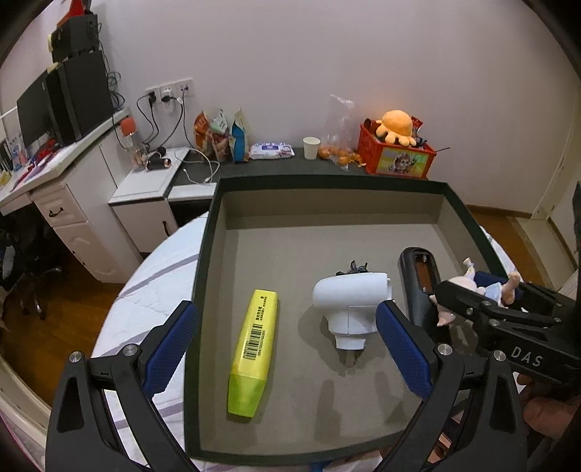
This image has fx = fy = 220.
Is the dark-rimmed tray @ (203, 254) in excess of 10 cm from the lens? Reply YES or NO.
YES
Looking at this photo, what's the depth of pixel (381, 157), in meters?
The z-distance from the camera to pixel (381, 157) is 0.832 m.
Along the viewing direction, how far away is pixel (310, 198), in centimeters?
The range from the camera to pixel (310, 198) is 23.6 cm.
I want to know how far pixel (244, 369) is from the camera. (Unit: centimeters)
Pixel (244, 369) sits 13.4 cm from the camera.
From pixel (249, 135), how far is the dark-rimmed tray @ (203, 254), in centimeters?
Straight-line distance, pixel (249, 135) to the dark-rimmed tray @ (203, 254): 96.0 cm.
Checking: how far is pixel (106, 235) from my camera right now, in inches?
The depth of pixel (106, 235) is 28.6 in.
